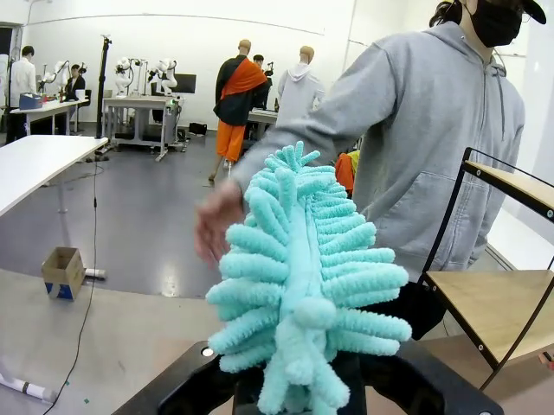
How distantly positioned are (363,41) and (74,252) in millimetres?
5947

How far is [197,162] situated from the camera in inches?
164.14

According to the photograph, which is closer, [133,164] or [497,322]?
[497,322]

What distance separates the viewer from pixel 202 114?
564.1cm

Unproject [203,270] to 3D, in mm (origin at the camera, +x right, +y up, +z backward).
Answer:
(-496, -389, -2049)

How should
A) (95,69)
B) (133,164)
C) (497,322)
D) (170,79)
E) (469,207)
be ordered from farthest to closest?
(95,69), (170,79), (133,164), (469,207), (497,322)

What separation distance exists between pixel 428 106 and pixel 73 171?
3.887 metres

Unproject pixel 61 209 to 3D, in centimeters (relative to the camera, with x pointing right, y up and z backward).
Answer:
(-125.0, 1.5, -152.3)

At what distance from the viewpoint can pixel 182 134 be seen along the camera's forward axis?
17.016ft

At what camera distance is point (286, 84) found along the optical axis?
9.467 feet

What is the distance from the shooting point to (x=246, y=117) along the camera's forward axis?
10.662ft

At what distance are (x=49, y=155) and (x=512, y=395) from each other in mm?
1757

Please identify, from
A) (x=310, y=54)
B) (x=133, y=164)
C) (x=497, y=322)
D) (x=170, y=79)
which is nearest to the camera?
(x=497, y=322)

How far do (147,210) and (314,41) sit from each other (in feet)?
14.784

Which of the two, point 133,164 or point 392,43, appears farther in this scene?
point 133,164

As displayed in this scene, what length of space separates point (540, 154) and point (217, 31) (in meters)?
5.364

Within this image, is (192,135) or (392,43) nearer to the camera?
(392,43)

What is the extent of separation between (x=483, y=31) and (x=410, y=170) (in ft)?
1.241

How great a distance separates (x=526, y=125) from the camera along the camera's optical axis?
1519 mm

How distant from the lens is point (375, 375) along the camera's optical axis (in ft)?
0.310

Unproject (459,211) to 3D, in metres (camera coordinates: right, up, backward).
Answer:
(0.412, 0.002, -0.633)

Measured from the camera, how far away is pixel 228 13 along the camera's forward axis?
191.94 inches

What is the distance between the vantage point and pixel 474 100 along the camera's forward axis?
560 mm
